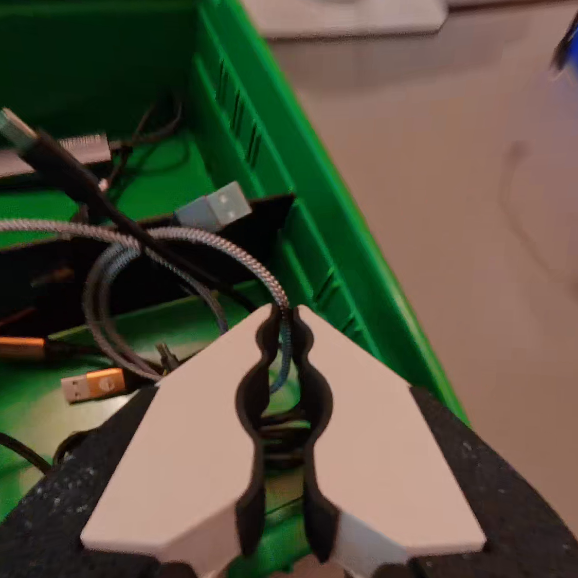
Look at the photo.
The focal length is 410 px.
For the spot at pixel (x=100, y=161) versus the spot at pixel (x=100, y=251), the deeper object is the spot at pixel (x=100, y=161).
Looking at the silver USB-A plug @ (x=218, y=206) and the spot at pixel (x=320, y=427), what sits nearer the lens is the spot at pixel (x=320, y=427).
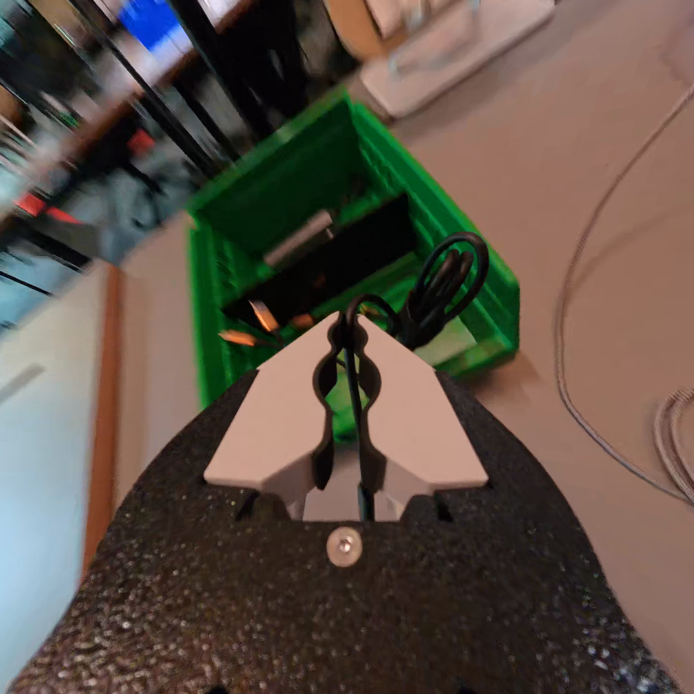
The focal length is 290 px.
For the spot at pixel (x=20, y=596) versus the green bin @ (x=497, y=295), the deeper object is the spot at pixel (x=20, y=596).
Looking at the spot at pixel (x=128, y=476) and the spot at pixel (x=549, y=395), what sits nearer the lens is the spot at pixel (x=549, y=395).
